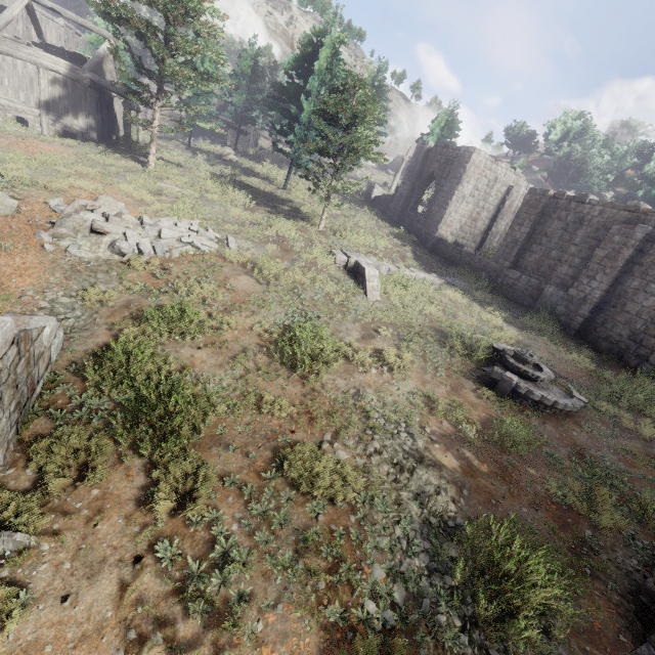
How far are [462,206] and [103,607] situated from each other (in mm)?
25376

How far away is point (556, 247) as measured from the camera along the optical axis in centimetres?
1683

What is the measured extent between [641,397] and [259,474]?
1257 centimetres

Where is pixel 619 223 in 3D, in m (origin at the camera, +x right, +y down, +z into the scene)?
(12.97, -4.61, 14.54)

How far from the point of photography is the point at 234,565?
15.0ft

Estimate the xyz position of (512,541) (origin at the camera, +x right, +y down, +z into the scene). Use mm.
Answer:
(3290, 3818, 5832)

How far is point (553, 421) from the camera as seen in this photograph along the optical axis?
30.8 ft

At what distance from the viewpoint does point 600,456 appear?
26.9 ft

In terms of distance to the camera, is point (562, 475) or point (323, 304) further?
point (323, 304)

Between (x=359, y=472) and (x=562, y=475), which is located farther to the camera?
(x=562, y=475)

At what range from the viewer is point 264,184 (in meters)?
25.4

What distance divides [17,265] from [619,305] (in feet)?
70.0

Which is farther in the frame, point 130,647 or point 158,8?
point 158,8

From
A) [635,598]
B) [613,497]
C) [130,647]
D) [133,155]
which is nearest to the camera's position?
[130,647]

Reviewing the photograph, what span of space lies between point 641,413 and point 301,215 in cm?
1781

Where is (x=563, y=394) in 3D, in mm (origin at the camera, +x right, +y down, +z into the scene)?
(7687, 2184, 10672)

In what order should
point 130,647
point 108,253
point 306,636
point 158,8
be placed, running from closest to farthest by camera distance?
point 130,647
point 306,636
point 108,253
point 158,8

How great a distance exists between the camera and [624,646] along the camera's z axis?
186 inches

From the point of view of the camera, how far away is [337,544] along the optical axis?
5234 millimetres

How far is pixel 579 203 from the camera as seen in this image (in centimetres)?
1608

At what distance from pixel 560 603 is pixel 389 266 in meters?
13.5

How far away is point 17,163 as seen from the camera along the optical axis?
1330cm

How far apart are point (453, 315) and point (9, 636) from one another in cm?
1474
